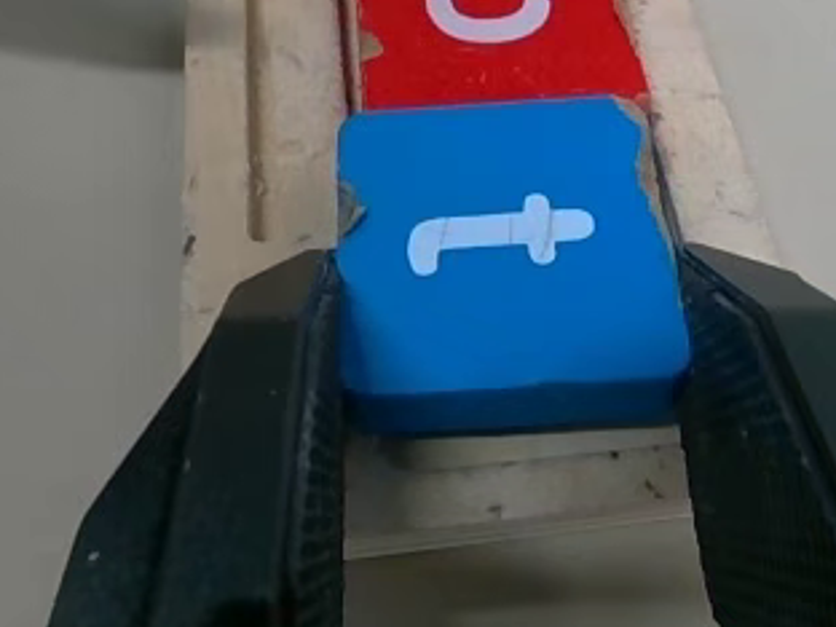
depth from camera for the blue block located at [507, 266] 91 millimeters
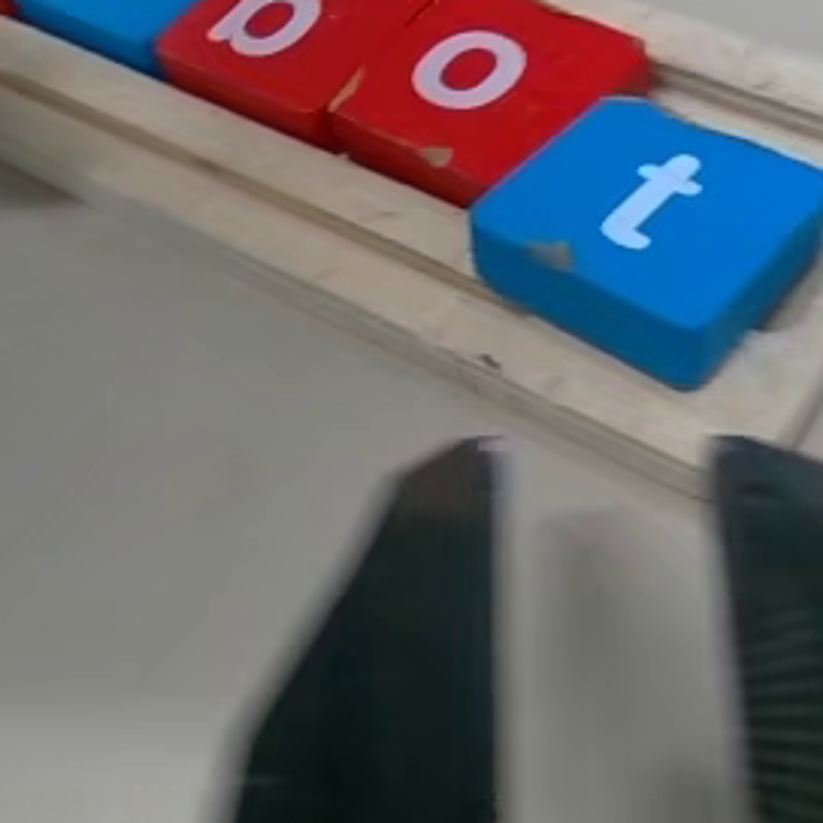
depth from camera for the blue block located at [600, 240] 126 millimeters
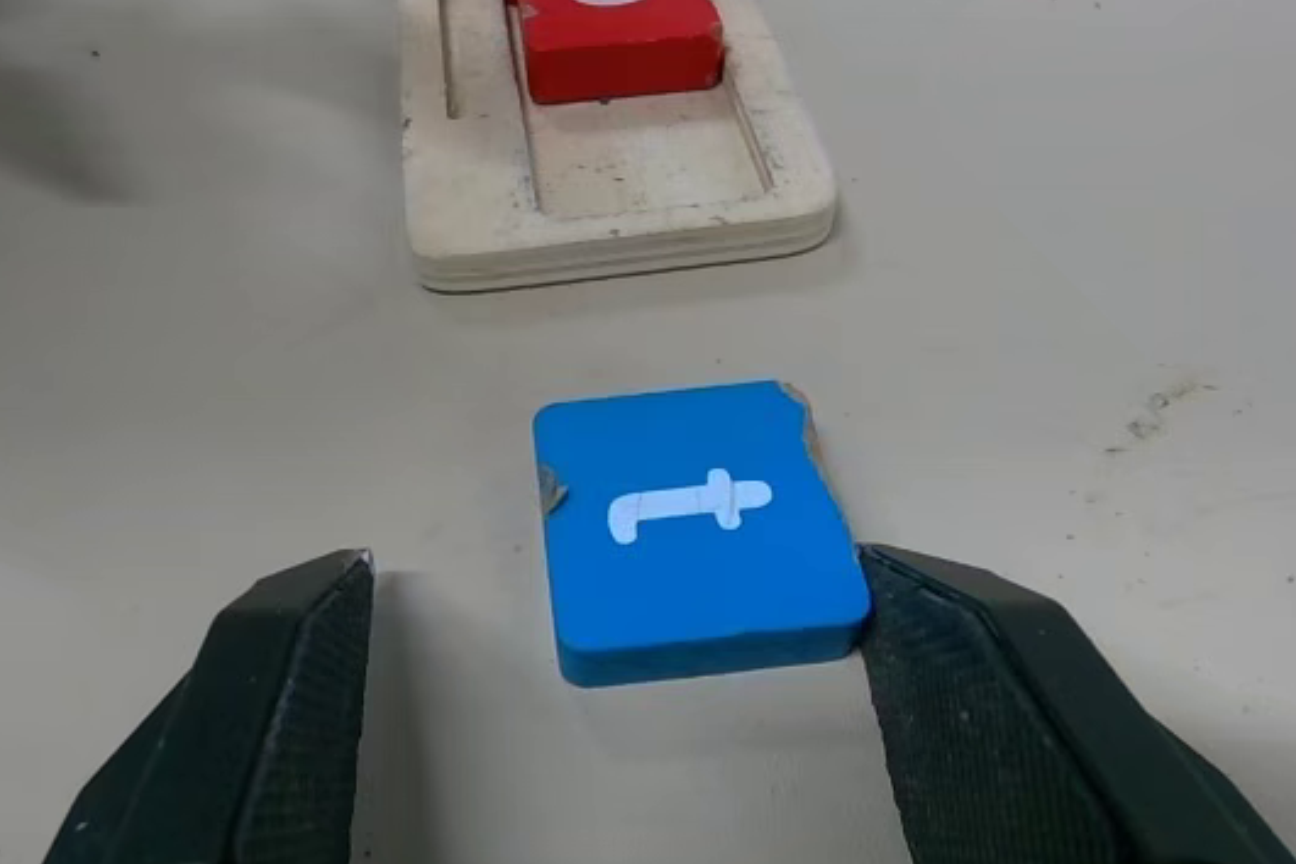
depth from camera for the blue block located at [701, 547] 97 millimeters
